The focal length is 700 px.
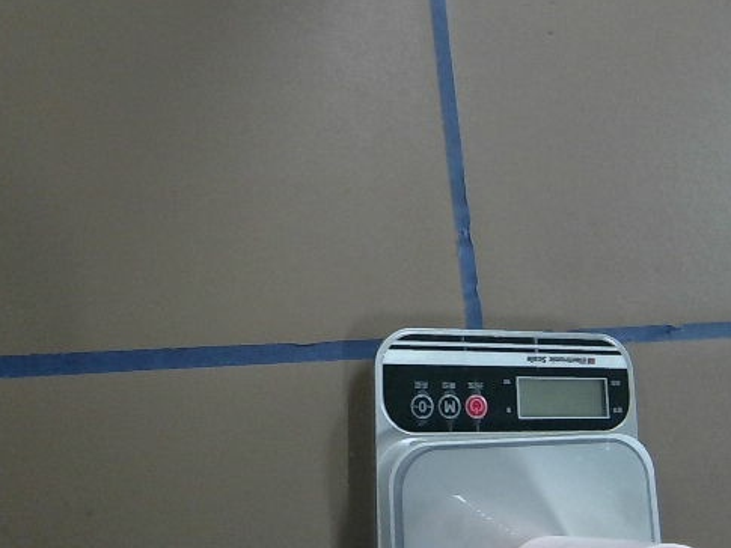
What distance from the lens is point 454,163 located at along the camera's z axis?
39.7 centimetres

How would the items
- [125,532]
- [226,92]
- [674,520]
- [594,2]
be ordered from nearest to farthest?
[125,532], [226,92], [674,520], [594,2]

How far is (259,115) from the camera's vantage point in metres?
0.365

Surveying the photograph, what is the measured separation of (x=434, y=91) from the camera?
400 mm

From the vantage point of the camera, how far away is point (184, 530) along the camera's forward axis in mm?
319

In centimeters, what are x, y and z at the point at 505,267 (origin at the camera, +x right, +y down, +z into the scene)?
(7.9, -0.4, 39.5)

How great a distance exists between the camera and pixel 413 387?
0.345m

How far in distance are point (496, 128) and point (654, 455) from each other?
0.209m

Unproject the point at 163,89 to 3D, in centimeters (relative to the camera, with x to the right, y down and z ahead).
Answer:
(-10.1, -9.3, 35.2)

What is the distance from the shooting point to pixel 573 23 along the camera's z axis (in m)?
0.440

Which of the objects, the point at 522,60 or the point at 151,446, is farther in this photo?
the point at 522,60

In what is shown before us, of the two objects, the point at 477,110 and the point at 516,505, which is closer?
the point at 516,505

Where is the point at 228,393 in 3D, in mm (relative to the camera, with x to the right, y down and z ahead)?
(-66, 58, 336)

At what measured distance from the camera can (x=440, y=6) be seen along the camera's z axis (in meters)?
0.412

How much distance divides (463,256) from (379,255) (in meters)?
0.049

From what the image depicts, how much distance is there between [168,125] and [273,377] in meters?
0.136

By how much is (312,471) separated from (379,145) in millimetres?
176

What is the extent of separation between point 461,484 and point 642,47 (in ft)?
0.996

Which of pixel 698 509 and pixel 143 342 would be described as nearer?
pixel 143 342

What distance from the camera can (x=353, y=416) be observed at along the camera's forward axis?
353 mm

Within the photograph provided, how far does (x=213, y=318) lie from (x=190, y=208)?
0.183 ft

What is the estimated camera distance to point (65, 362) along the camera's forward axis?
0.316 metres

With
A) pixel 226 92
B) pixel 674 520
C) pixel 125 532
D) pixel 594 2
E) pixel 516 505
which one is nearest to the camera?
pixel 125 532
